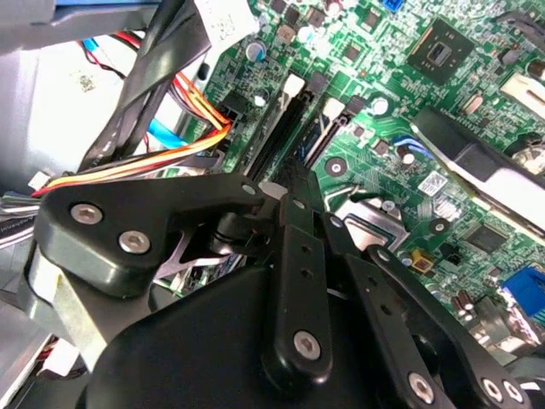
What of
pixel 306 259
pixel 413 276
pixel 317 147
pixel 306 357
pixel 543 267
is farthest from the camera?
pixel 543 267

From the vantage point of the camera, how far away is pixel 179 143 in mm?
144

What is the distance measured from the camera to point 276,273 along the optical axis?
0.084 meters

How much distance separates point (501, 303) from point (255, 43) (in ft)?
0.751

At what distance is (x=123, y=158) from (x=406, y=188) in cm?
14.6

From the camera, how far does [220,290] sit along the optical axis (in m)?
0.077

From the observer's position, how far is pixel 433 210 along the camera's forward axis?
0.195 meters

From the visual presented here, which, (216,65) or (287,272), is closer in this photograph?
(287,272)

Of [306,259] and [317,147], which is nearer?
[306,259]

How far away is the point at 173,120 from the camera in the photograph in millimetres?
179

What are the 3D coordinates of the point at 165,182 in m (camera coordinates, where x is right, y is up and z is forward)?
(-0.031, 0.006, 0.099)

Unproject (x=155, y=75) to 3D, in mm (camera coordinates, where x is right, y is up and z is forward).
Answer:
(-34, 37, 98)

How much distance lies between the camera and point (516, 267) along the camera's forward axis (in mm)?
214

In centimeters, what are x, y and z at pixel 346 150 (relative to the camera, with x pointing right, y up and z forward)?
(4.0, 2.7, 17.9)

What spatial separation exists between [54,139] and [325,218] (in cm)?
17.8

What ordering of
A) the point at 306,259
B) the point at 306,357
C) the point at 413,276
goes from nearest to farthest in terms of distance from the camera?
the point at 306,357 → the point at 306,259 → the point at 413,276

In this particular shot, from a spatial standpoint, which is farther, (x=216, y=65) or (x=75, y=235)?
(x=216, y=65)

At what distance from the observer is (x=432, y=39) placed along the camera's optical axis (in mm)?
148

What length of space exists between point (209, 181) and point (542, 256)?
0.708 feet

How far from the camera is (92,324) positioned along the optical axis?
66mm

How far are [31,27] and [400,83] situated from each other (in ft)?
0.480

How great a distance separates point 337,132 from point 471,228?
10.3 cm

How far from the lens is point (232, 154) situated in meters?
0.184
